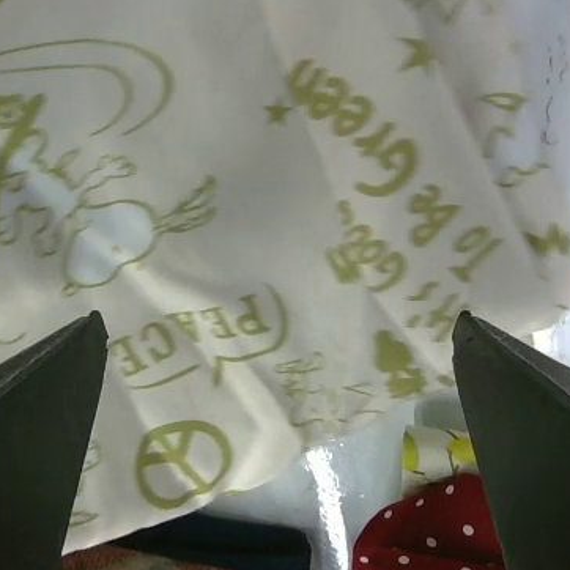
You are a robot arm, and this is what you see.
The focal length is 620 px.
Left or right of the gripper: the cream printed cloth at (210, 106)? Left.
how far in front of the tool tip is the cream printed cloth at (210, 106), along the approach
(in inches) 2.4 in.
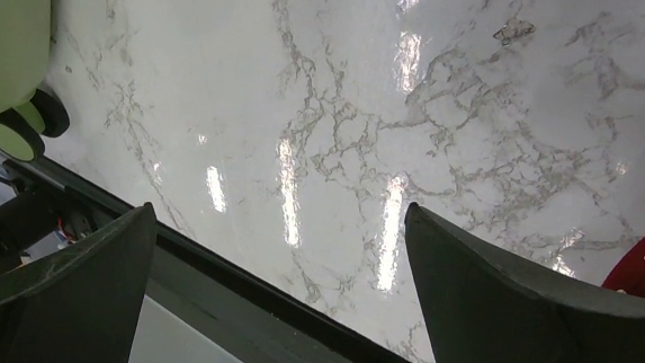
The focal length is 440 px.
Left or right of the gripper: the caster wheel at (55, 117)? Left.
how far in front of the tool tip is the caster wheel at (55, 117), along the approach
(in inches) 8.3 in.
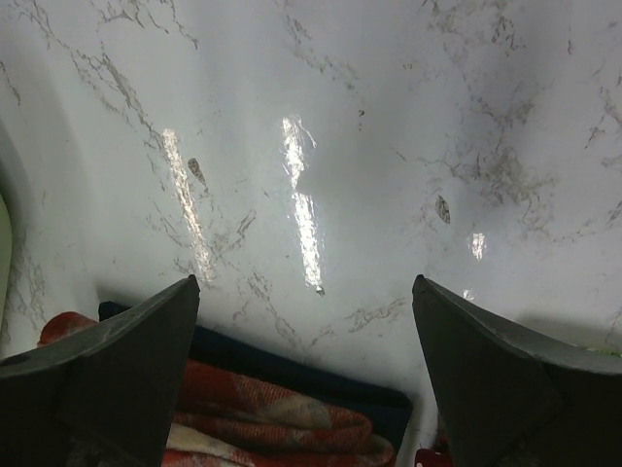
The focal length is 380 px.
Left or right of the gripper: the navy garment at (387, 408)? Right.
